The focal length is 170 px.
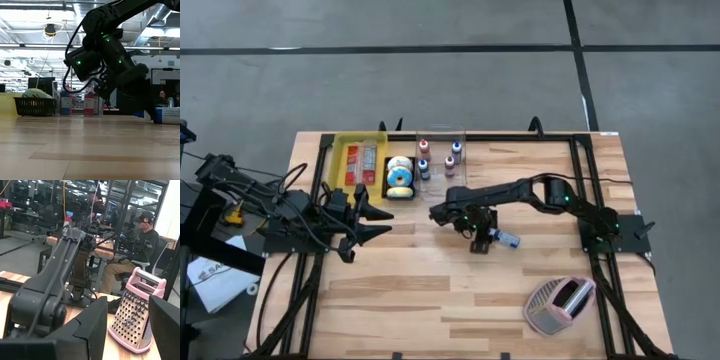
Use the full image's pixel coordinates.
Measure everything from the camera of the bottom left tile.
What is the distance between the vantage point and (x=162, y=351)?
8.0 centimetres

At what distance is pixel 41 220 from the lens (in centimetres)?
465.5

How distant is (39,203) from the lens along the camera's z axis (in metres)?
4.47

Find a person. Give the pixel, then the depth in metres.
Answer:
(142, 237), 2.005 metres

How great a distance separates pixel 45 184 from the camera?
434.6cm

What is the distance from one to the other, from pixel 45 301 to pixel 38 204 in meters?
4.67

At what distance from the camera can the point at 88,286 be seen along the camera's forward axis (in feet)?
2.45

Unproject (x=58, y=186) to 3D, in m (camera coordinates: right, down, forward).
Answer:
(-0.738, -2.001, 4.300)

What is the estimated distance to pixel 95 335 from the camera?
2.72 inches

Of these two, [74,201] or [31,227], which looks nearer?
[74,201]

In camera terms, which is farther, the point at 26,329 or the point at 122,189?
the point at 122,189

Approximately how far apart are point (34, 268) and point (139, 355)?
121.60 inches

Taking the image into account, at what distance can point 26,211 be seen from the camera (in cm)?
452.5

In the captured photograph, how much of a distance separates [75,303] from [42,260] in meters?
2.26

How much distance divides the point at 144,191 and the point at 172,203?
735 millimetres

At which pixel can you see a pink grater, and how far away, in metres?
(137, 310), 0.532 metres

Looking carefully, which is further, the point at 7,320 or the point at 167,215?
the point at 167,215

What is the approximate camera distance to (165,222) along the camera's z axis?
3.90 meters

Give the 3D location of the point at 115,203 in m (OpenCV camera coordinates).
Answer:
(0.596, -1.533, 3.938)
